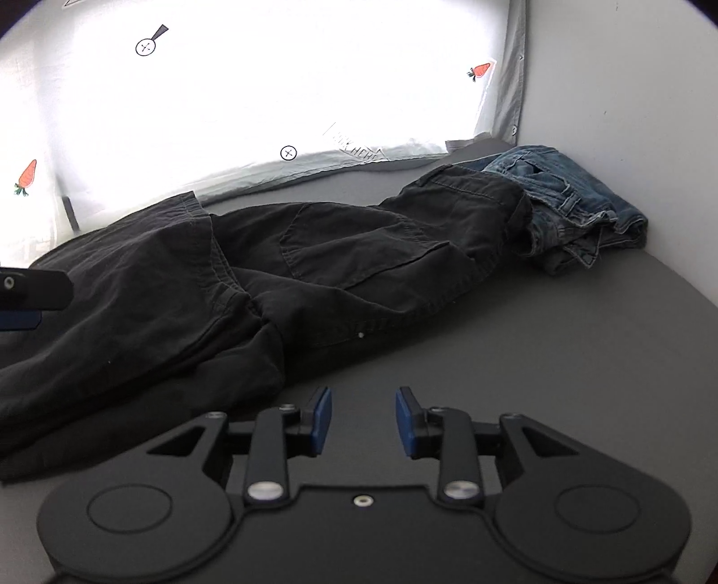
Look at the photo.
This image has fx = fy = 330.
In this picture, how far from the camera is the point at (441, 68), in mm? Looks like 538 millimeters.
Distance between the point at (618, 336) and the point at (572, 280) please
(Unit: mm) Roughly 97 millimeters in a straight line.
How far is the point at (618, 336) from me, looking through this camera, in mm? Roughly 283 millimeters from the viewpoint.
